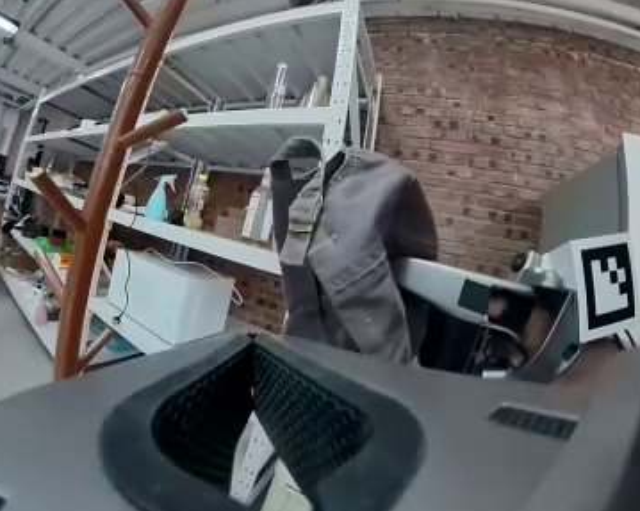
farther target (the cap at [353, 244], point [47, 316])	Point [47, 316]
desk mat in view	False
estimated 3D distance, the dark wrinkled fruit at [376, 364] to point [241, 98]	Not in frame
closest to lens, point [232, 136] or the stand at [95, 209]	The stand at [95, 209]
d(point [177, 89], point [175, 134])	0.656 meters
